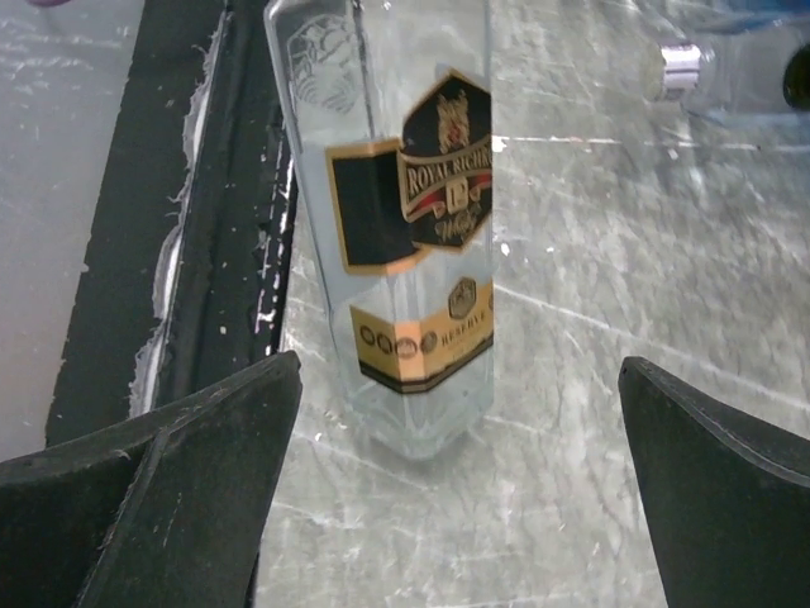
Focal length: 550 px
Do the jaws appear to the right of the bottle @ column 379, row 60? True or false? true
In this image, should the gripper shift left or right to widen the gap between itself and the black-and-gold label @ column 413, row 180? right
